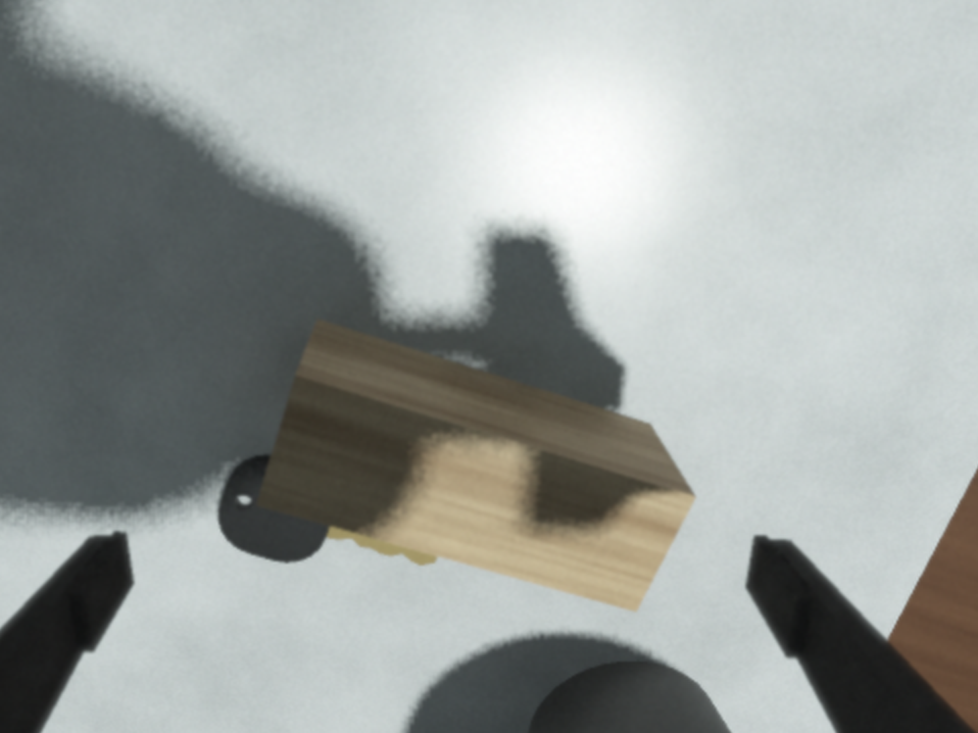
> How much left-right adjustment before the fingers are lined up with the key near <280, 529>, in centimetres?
3.7 cm to the left
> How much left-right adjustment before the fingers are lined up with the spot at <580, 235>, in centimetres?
2.9 cm to the right
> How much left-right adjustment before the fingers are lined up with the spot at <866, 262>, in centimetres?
9.0 cm to the right
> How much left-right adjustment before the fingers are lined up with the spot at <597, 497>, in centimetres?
3.0 cm to the right
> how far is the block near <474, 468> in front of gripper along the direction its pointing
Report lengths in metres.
0.026 m
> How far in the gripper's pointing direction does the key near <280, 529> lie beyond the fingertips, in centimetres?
5.4 cm
